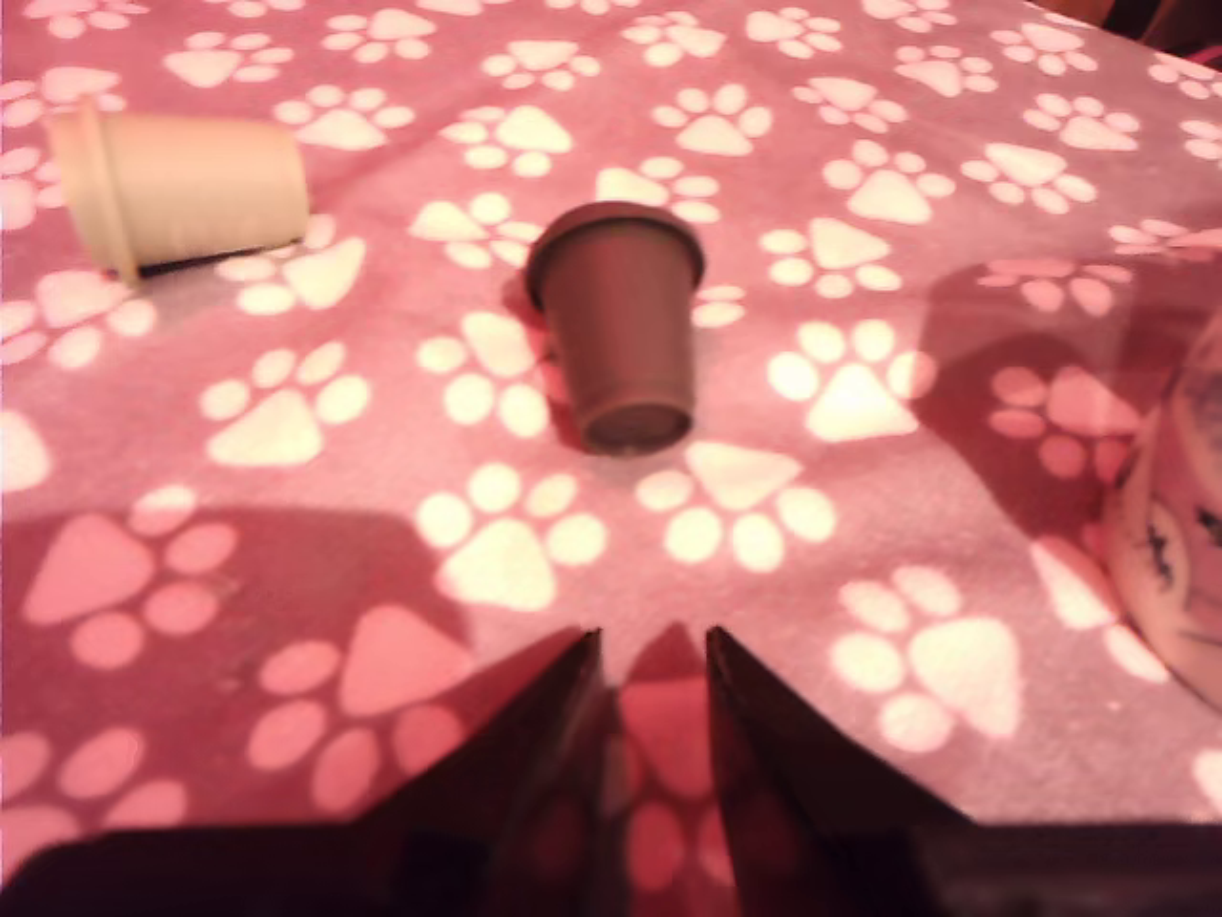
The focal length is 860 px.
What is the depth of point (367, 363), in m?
0.17
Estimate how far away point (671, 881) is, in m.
0.12
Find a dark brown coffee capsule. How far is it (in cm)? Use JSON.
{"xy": [615, 323], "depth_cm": 15.1}
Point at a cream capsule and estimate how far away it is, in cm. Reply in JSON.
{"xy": [182, 186], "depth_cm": 17.0}
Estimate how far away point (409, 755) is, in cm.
12.6
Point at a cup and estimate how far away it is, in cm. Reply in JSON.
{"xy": [1177, 556], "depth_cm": 13.7}
